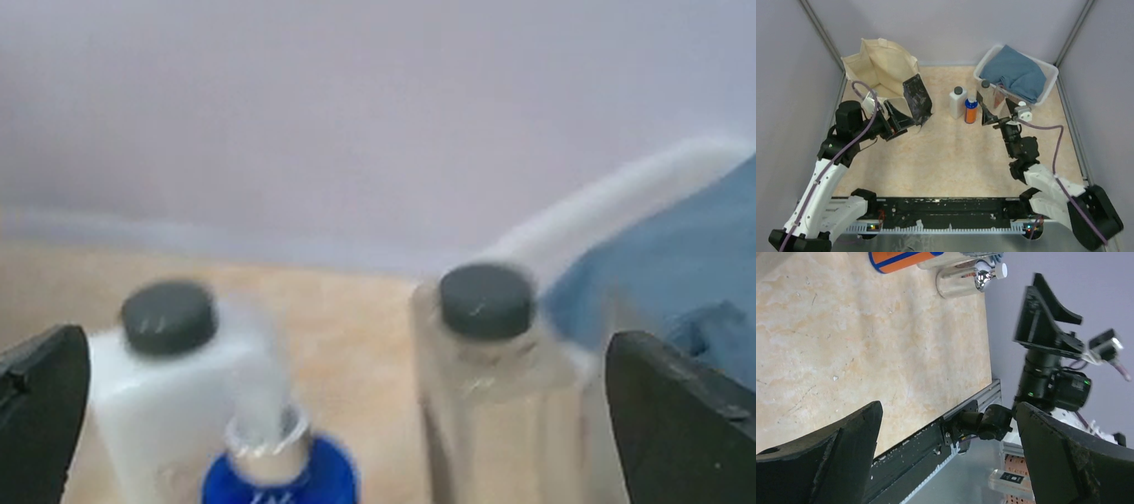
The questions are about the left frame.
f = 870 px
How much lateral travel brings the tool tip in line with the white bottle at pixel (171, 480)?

72 mm left, more or less.

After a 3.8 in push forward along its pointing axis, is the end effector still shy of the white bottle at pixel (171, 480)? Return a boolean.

False

